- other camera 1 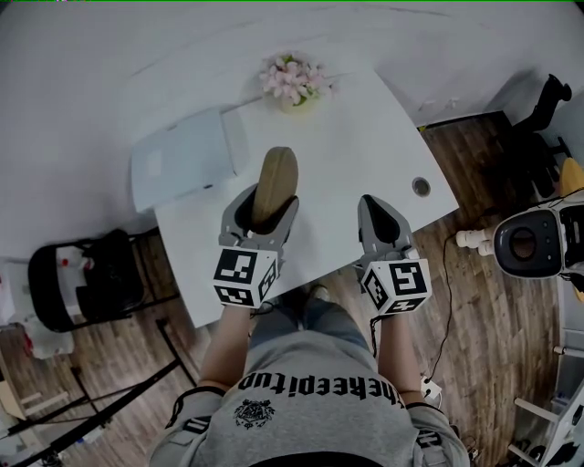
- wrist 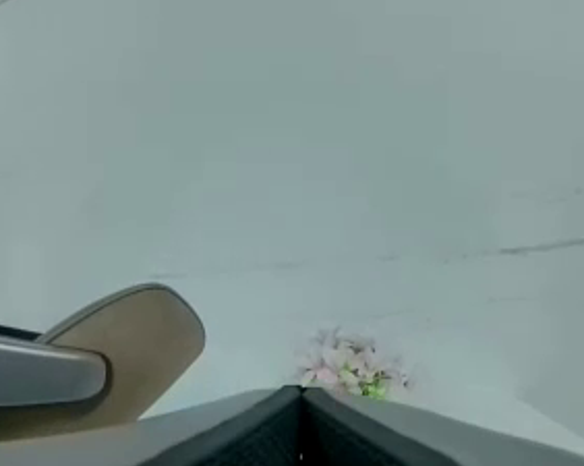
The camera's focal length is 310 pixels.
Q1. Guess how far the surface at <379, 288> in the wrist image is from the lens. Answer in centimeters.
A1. 56.8

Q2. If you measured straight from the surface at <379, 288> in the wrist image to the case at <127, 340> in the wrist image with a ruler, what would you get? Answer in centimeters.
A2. 47.4

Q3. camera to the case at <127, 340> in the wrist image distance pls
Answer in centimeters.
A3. 17.9

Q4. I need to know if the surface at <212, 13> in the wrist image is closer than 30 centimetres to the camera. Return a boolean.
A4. False

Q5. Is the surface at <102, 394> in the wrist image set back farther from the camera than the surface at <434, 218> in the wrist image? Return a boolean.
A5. False

